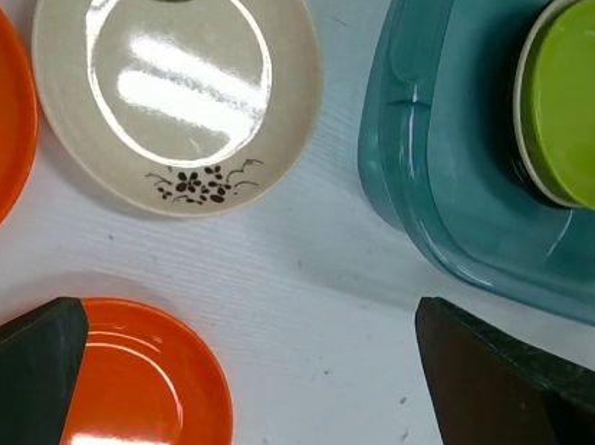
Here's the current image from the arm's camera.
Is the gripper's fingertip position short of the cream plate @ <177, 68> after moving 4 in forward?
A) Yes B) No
A) Yes

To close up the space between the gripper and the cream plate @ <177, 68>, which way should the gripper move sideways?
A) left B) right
A) left

